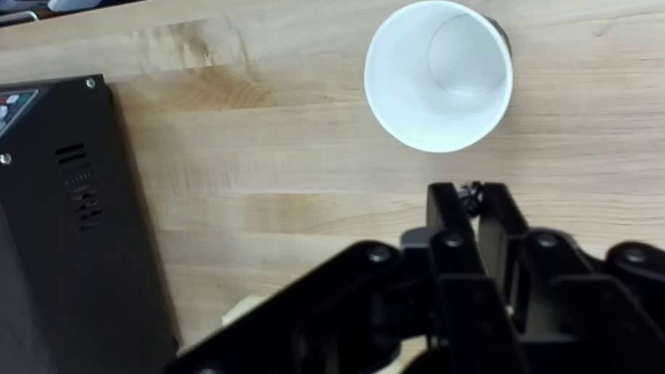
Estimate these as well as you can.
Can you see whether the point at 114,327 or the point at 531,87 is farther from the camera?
The point at 114,327 is further away.
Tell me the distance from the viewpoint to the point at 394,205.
Roughly 46.5 cm from the viewpoint.
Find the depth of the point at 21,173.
Estimated at 47.2 cm.
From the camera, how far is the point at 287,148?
Close to 49.2 cm.
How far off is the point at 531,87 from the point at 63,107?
About 41.1 cm apart.
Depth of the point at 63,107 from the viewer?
It's roughly 50.4 cm from the lens.
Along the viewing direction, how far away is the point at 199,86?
Roughly 50.9 cm from the viewpoint.
